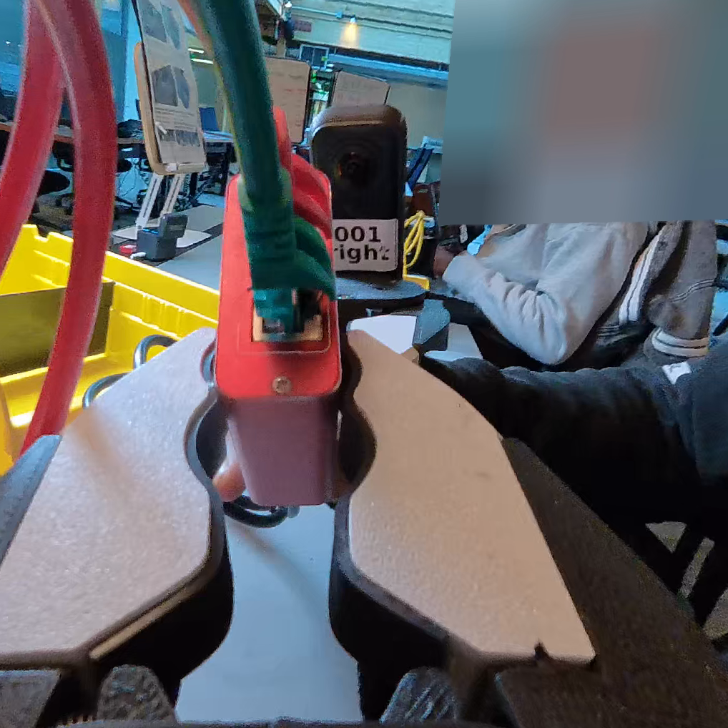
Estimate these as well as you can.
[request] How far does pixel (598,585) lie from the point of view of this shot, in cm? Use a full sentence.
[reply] The estimated depth of pixel (598,585) from the camera is 7.5 cm.
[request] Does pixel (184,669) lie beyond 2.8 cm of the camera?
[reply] Yes.
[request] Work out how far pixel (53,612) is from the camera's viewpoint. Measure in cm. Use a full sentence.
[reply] Looking through the camera, pixel (53,612) is about 6.1 cm away.
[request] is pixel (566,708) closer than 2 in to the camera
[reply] No.
